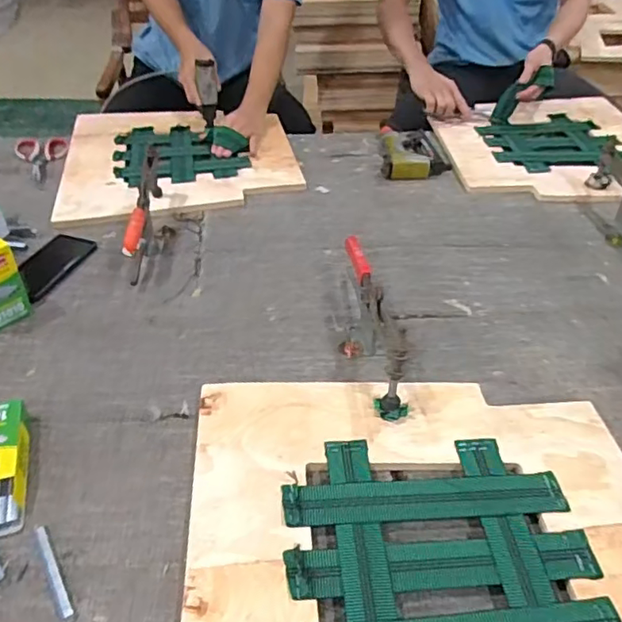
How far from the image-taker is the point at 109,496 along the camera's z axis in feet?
1.982

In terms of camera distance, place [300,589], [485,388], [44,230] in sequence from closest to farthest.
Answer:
1. [300,589]
2. [485,388]
3. [44,230]

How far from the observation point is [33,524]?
0.577 metres

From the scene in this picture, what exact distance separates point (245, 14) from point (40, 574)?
1.325 m

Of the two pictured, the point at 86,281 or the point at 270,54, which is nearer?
the point at 86,281

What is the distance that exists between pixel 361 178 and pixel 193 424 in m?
0.671

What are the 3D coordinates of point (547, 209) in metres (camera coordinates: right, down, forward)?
(0.444, -0.190, 1.073)

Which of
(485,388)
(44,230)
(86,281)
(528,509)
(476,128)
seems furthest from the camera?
(476,128)

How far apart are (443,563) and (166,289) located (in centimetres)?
55.5

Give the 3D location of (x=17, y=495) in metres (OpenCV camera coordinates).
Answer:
(-0.307, 0.193, 0.597)

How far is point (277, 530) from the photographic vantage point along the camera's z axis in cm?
56.1

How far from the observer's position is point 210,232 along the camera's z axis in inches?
39.50

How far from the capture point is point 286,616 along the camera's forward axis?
49.8 centimetres

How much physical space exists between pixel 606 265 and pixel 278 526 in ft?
2.278

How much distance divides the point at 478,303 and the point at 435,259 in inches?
4.36

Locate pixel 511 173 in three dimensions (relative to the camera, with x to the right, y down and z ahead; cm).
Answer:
(40.8, -28.0, 116.1)

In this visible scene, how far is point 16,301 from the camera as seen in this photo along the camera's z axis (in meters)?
0.798

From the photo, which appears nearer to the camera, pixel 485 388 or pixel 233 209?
pixel 485 388

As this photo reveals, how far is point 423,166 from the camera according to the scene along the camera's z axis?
114.3 centimetres

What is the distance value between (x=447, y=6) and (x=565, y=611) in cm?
162.5

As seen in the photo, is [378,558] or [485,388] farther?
[485,388]

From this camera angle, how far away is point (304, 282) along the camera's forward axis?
0.890 m

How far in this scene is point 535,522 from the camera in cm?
58.3
